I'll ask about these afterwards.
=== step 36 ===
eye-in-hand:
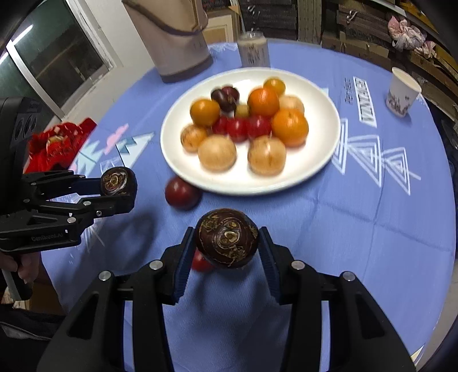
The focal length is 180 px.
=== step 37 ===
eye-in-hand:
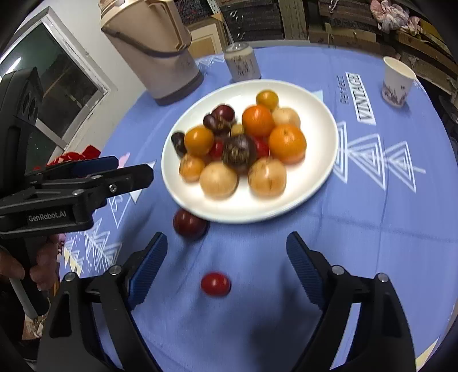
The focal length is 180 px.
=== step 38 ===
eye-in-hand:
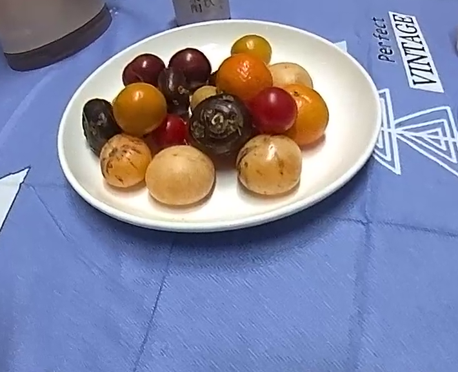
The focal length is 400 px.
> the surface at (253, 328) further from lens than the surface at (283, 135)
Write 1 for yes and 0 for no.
0
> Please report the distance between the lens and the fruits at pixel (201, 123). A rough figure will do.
About 261 mm.
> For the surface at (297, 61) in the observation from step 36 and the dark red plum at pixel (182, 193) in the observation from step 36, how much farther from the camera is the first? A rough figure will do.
The gap is 132 mm.
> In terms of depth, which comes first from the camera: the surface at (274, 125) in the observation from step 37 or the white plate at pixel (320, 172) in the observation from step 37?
The white plate at pixel (320, 172) in the observation from step 37, I think.
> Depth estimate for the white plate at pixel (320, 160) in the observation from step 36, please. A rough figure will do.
About 166 mm.
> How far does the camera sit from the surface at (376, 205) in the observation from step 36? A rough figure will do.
Maybe 156 mm.
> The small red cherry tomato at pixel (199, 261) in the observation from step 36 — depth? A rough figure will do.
Looks like 159 mm.
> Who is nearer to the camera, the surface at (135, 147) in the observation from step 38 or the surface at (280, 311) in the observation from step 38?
The nearer one is the surface at (280, 311) in the observation from step 38.
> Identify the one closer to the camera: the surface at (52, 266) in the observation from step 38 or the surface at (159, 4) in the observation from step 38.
The closer one is the surface at (52, 266) in the observation from step 38.
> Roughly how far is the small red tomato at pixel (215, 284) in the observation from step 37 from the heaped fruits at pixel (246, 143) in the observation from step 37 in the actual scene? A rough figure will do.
I'd say 154 mm.
